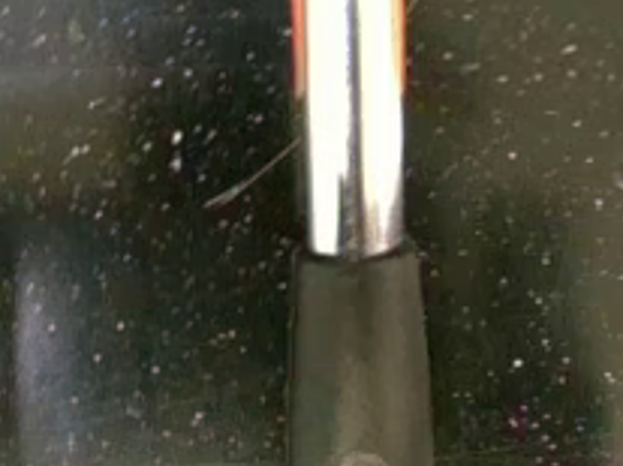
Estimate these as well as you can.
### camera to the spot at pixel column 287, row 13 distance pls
10.1 cm

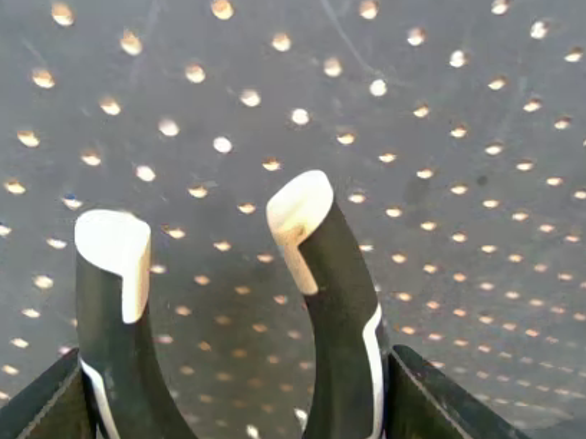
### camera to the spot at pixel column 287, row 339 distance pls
21.5 cm

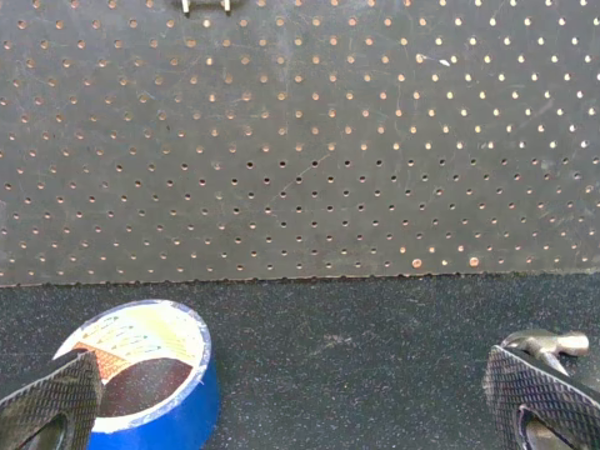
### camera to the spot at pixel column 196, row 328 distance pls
25.0 cm

